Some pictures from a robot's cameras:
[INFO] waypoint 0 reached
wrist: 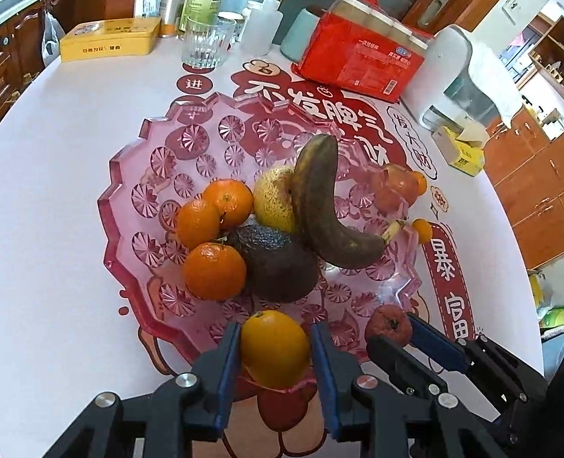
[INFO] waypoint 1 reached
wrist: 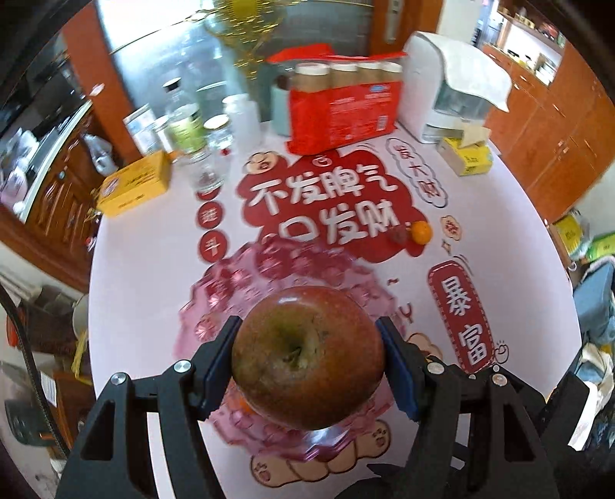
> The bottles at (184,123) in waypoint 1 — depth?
37.4 centimetres
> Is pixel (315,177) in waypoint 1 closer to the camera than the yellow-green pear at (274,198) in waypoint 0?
No
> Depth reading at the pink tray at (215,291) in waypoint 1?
29.1 centimetres
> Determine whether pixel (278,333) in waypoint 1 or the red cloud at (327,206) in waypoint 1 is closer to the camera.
Pixel (278,333) in waypoint 1
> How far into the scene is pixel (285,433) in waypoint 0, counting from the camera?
18.1 centimetres
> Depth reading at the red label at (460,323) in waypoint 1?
32.5 centimetres
